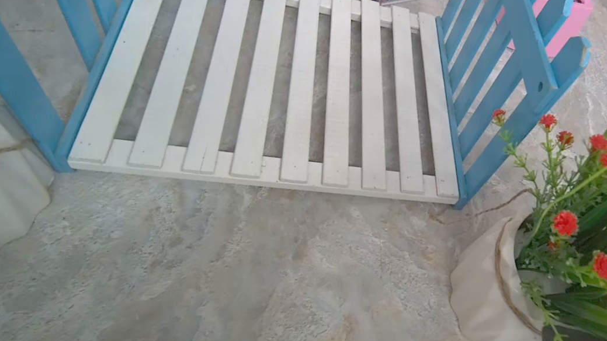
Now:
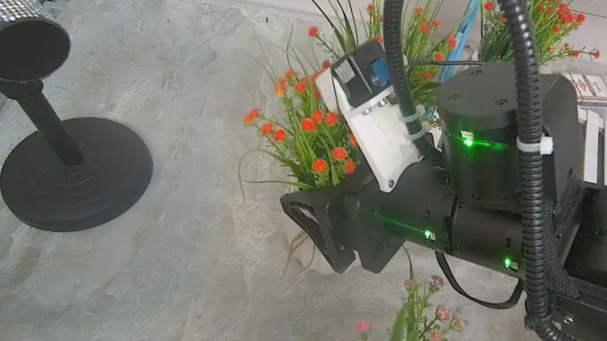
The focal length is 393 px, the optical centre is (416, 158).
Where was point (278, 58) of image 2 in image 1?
out of view
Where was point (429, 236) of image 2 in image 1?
moved
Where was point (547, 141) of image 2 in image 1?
moved
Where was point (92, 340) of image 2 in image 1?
out of view
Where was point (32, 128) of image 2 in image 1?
out of view
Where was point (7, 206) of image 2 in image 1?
out of view
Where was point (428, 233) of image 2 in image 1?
moved
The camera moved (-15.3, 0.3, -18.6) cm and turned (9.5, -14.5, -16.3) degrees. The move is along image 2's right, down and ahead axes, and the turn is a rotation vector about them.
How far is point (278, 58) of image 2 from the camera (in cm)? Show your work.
In image 1: out of view, so can't triangulate
Estimated depth ≈ 51.3 cm
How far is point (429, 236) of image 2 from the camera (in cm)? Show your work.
In image 1: it moved, so can't triangulate
Estimated depth ≈ 22.2 cm
